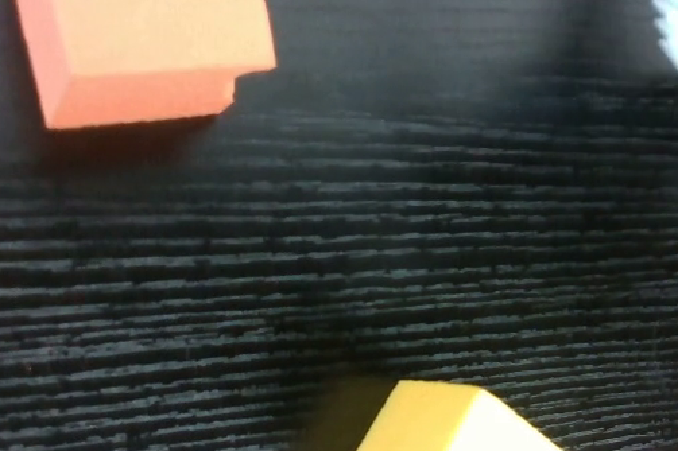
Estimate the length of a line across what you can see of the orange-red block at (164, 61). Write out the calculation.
Physical span ≈ 5.1 cm
Endpoints: (30, 61), (275, 61)
Span in the image = 275 - 30 = 245 px
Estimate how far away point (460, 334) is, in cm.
21.4
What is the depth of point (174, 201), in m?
0.181
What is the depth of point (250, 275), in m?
0.188
